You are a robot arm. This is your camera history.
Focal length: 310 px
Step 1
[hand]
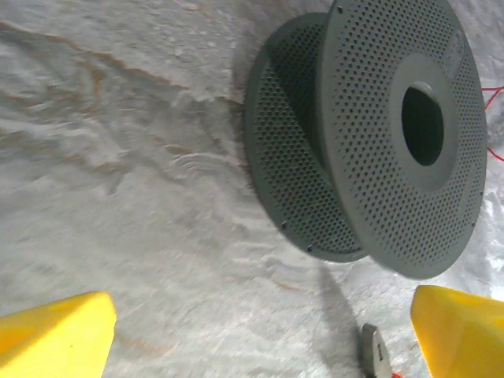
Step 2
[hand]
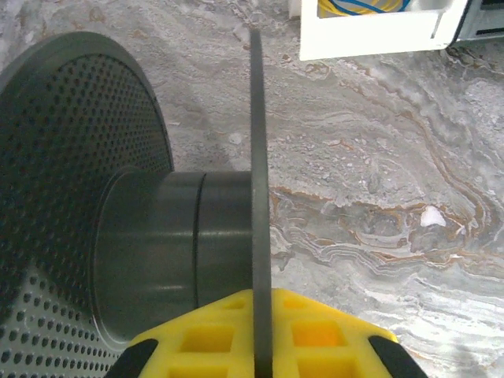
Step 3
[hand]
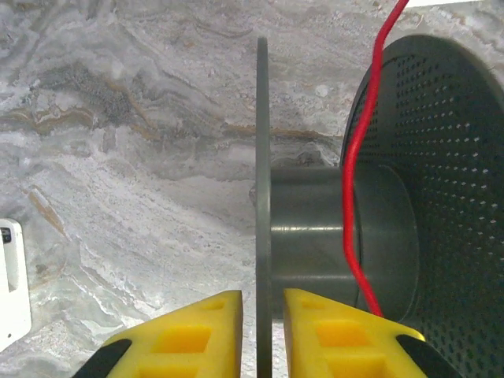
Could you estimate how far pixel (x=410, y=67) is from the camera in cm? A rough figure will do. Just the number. 13
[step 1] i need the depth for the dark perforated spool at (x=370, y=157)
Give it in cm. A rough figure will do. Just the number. 16
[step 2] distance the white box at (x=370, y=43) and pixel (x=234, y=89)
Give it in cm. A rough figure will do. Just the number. 11
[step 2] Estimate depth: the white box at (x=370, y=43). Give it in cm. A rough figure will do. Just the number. 24
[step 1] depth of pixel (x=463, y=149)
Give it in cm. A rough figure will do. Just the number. 23
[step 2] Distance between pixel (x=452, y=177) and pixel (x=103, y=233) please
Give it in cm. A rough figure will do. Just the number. 27
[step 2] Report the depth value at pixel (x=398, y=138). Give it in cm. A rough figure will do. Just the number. 27
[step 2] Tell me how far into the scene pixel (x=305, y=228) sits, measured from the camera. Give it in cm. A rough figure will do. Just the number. 26
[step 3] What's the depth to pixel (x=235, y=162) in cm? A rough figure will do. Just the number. 27
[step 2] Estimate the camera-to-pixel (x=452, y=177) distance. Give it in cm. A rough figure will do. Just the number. 26
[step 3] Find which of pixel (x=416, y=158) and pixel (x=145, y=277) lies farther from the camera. pixel (x=145, y=277)
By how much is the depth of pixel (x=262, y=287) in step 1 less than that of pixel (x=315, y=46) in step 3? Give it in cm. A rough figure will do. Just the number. 6
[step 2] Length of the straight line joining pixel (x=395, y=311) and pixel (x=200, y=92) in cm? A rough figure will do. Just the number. 25
